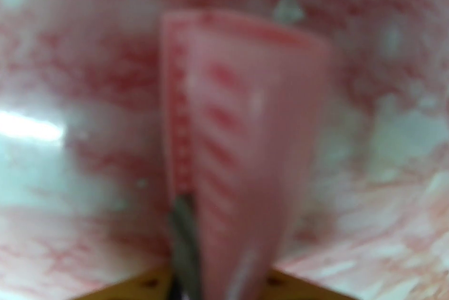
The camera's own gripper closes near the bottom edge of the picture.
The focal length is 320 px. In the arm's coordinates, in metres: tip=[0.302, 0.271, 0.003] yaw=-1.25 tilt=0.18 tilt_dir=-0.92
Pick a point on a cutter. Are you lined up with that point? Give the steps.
Cutter: at (241, 123)
Spot straight below the gripper: (220, 280)
Gap right in the image ≈ 0.002 m
Gap up in the image ≈ 0.057 m
Image right, in the arm's axes = (cos(yaw), sin(yaw)) = (cos(-1.25), sin(-1.25)) = (0.315, -0.949)
Image up, in the arm's axes = (-sin(yaw), cos(yaw)) = (0.949, 0.315)
Move = gap right × image right + gap up × image up = 0.002 × (0.315, -0.949) + 0.057 × (0.949, 0.315) = (0.055, 0.016) m
Target = tip + move = (0.302, 0.271) + (0.055, 0.016) = (0.357, 0.287) m
Distance to move = √(0.055² + 0.016²) = 0.057 m
Lined up (within 0.02 m)? 0.057 ≥ 0.02, so no
